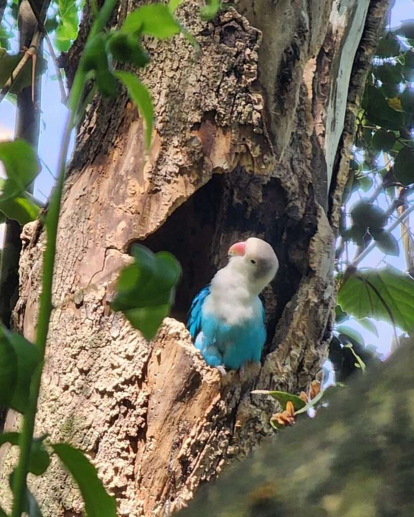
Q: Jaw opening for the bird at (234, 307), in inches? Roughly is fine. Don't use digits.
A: Two inches.
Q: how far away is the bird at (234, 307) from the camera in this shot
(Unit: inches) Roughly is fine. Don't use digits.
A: Thirty inches.
